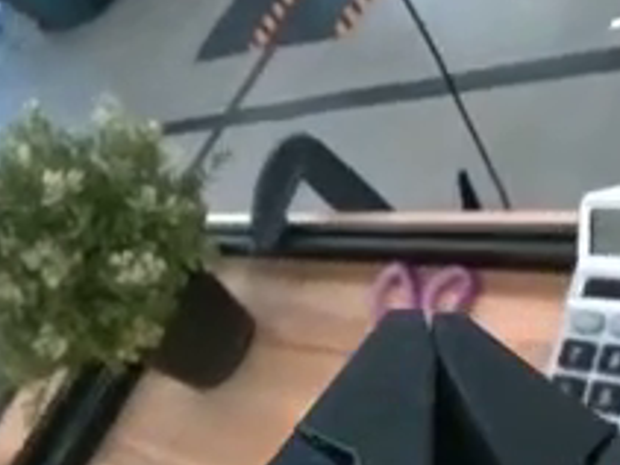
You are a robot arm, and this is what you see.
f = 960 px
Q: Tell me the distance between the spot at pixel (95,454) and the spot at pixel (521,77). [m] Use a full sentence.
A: The distance from the spot at pixel (95,454) to the spot at pixel (521,77) is 1.68 m.
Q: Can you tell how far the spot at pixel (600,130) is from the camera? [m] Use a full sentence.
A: The spot at pixel (600,130) is at a depth of 1.87 m.
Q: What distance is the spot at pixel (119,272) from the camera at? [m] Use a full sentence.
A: The spot at pixel (119,272) lies at roughly 0.53 m from the camera.
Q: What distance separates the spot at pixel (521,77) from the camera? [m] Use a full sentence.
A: The scene depth at the spot at pixel (521,77) is 2.17 m.
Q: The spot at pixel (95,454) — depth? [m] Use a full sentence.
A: Measured from the camera, the spot at pixel (95,454) is 0.71 m away.
